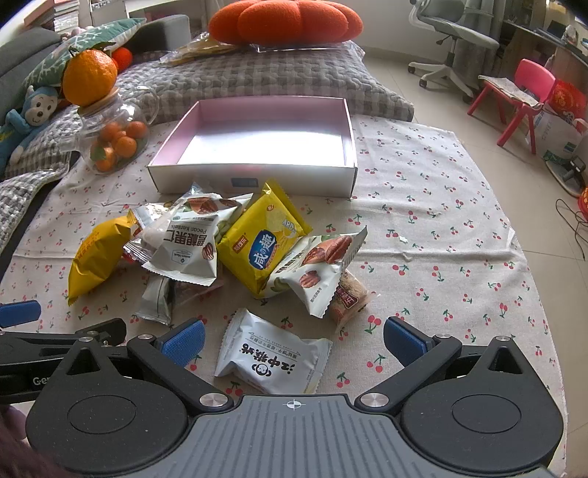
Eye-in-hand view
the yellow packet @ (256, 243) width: 5.1cm.
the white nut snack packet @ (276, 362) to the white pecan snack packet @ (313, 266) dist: 7.7cm.
